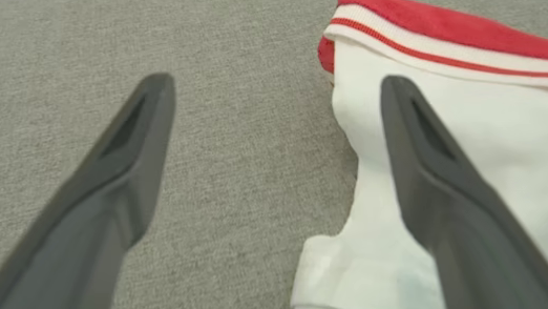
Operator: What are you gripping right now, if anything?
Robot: Nothing; the fingers are open.
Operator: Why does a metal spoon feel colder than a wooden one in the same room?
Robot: Metal conducts heat away from your hand faster than wood does.
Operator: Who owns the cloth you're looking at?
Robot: I can't tell from the photo.
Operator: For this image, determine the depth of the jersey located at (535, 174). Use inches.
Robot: 6.0 in
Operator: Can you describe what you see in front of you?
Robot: A white piece of fabric with red trim, possibly a garment, lies on the right side of a grey, textured surface. Two dark grey gripper fingers reach in from the left and right, and the one on the right is in front of part of the fabric.
